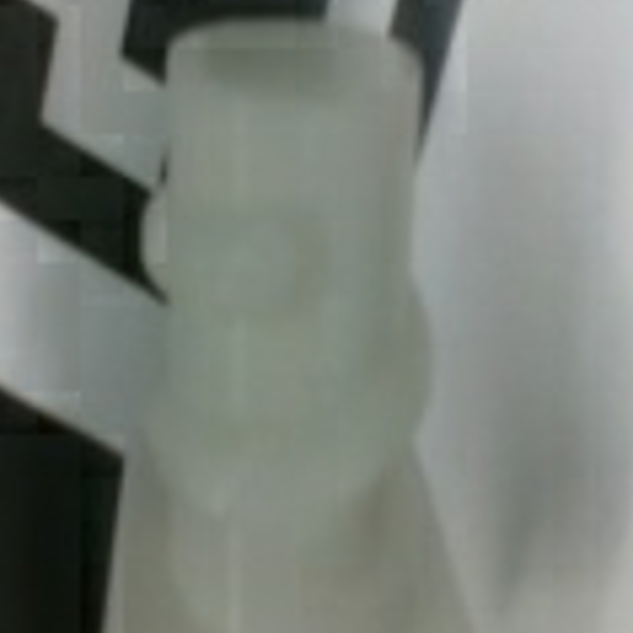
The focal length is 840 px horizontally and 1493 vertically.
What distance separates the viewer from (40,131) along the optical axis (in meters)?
0.082

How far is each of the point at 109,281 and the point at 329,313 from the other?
1.29 inches

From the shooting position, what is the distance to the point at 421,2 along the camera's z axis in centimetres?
8.4

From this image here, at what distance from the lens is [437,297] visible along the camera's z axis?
0.298ft

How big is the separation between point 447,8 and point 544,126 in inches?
0.49

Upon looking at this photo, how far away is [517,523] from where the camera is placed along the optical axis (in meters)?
0.097

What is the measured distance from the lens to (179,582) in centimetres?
6.6

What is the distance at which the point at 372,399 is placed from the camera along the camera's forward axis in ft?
0.211

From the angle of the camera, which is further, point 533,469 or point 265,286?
point 533,469

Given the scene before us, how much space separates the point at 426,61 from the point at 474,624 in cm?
3.7

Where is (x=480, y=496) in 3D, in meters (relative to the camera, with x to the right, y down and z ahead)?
(0.018, 0.011, 0.096)

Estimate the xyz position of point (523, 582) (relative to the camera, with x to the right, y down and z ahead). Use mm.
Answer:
(23, 17, 99)

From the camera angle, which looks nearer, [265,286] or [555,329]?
[265,286]

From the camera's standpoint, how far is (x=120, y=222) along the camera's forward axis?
8.5cm

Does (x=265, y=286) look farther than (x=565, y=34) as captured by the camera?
No

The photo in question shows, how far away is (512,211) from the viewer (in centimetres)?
9.0

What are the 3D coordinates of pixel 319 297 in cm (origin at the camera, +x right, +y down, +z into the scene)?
(0.0, -0.1, 6.1)

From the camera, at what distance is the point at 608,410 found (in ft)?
0.315
